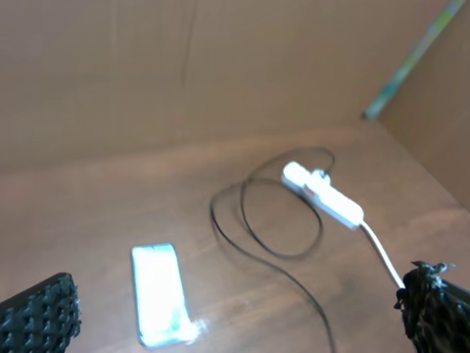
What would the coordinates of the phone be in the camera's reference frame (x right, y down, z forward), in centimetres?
-10.1, 23.1, 49.0
